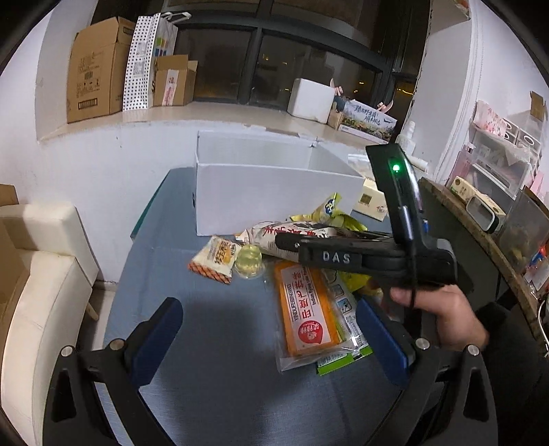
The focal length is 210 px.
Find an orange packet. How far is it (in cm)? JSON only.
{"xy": [309, 323], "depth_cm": 21.1}
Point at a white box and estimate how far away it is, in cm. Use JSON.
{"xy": [252, 178], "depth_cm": 27.7}
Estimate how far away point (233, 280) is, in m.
0.268
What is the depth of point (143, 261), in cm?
25.5
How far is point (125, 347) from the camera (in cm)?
6.0
